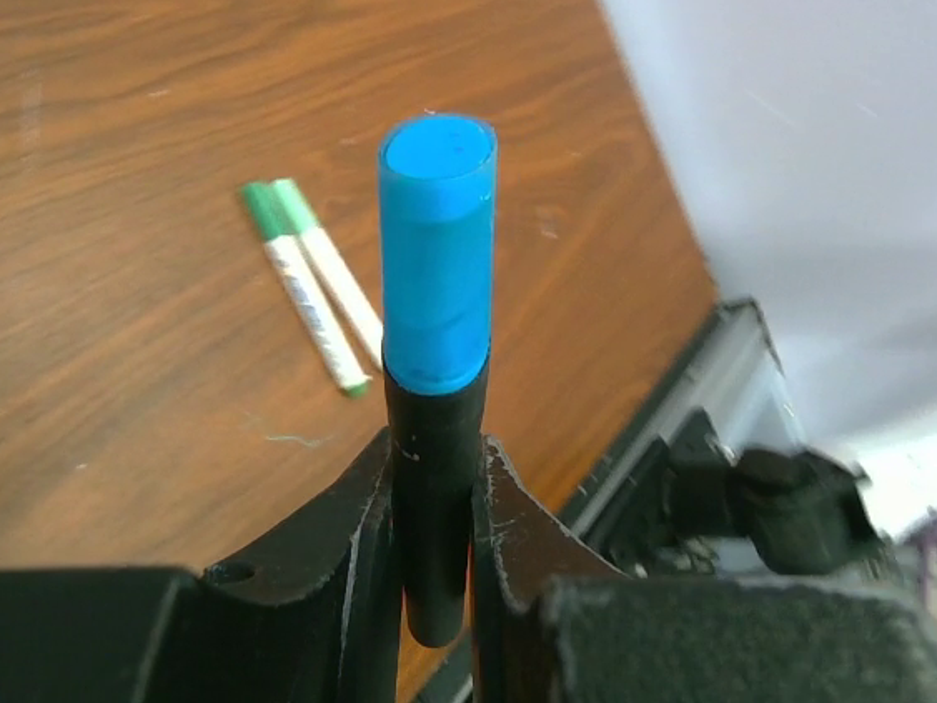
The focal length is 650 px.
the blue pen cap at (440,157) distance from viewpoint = 81 millimeters
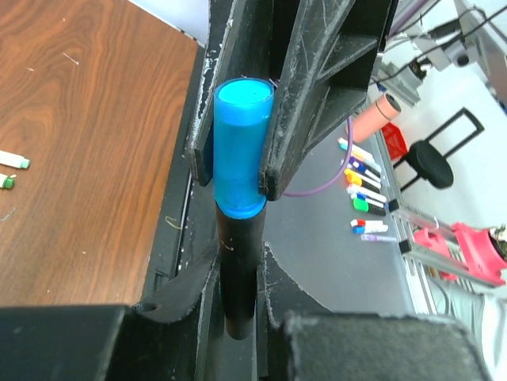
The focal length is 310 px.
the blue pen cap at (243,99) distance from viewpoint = 79 millimeters
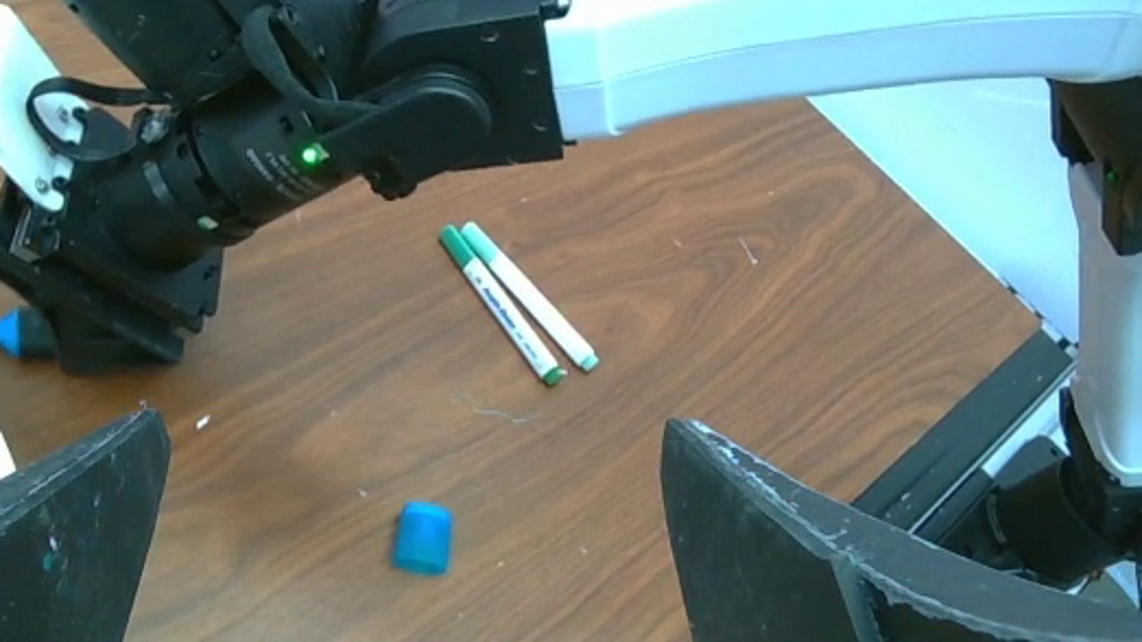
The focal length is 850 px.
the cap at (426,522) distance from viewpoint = 418 millimeters
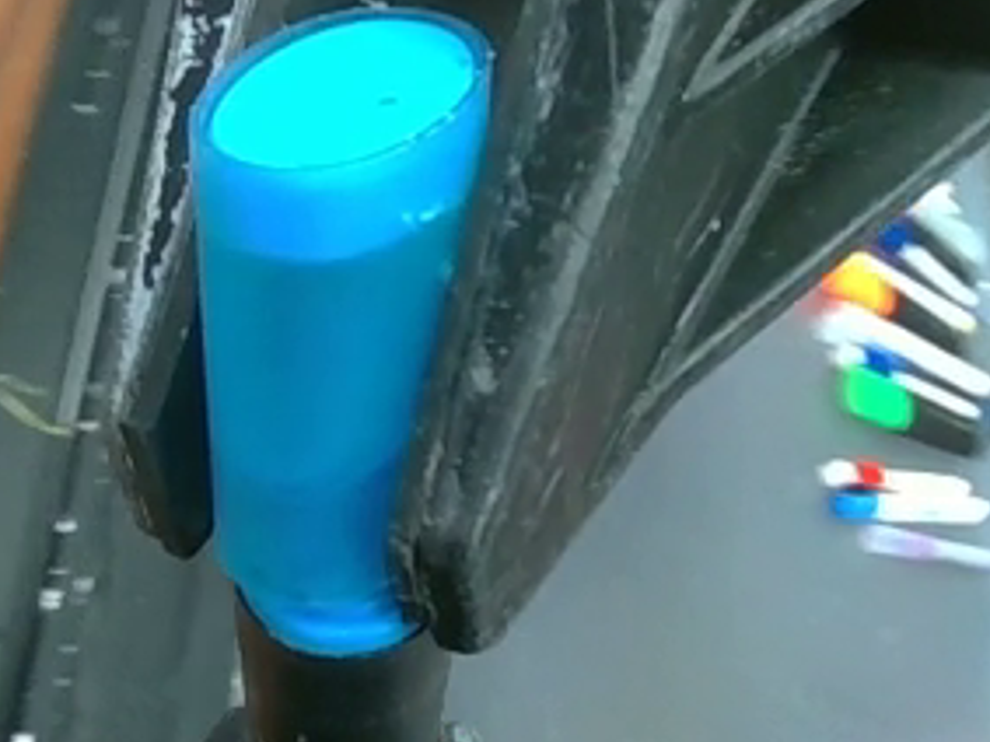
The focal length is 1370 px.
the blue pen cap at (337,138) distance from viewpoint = 76 millimeters
